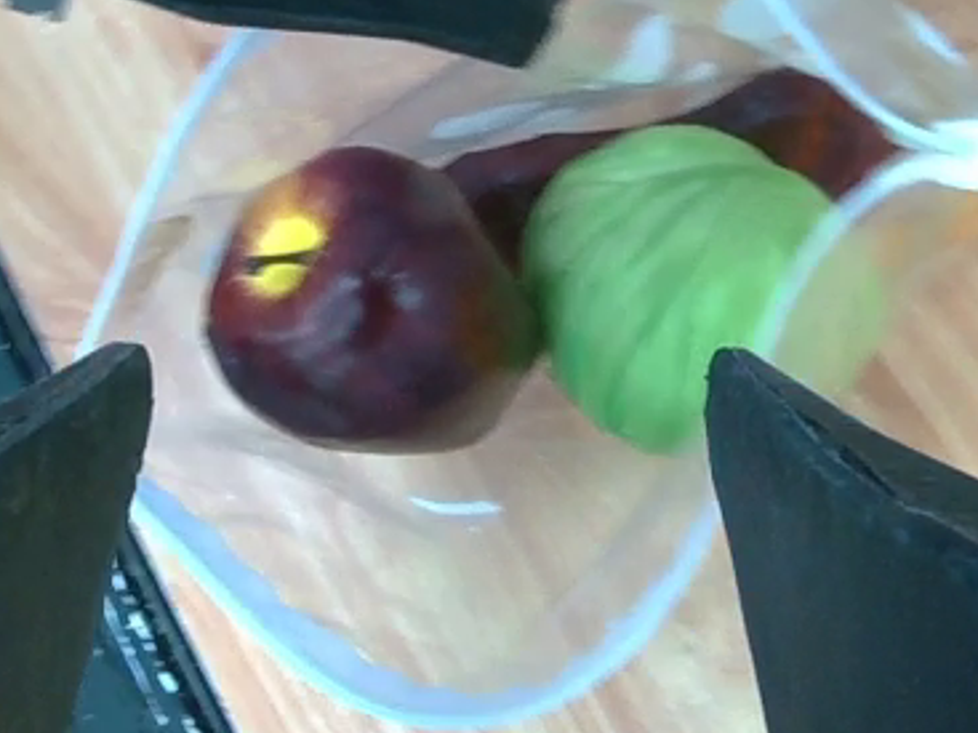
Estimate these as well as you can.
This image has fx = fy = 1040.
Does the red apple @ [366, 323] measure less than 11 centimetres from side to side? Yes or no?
yes
